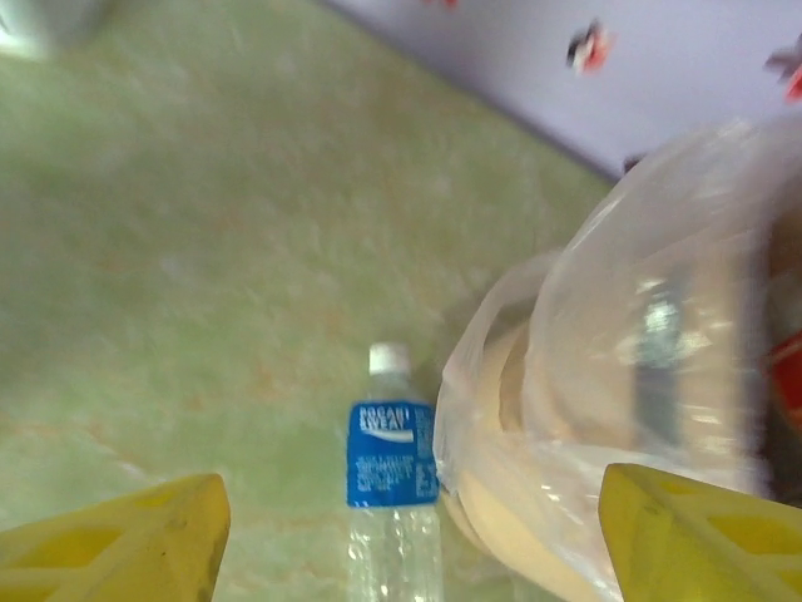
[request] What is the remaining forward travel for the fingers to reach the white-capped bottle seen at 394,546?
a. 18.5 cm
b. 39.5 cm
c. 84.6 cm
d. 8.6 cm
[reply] a
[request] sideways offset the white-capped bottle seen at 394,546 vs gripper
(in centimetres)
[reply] 1.0 cm to the left
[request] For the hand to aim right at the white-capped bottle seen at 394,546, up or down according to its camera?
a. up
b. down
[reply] b
